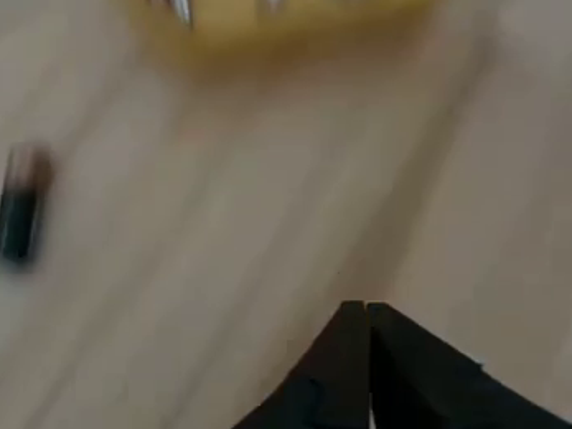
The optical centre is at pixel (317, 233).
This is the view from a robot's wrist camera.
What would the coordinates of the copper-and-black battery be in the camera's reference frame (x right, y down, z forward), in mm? (-111, -24, 205)
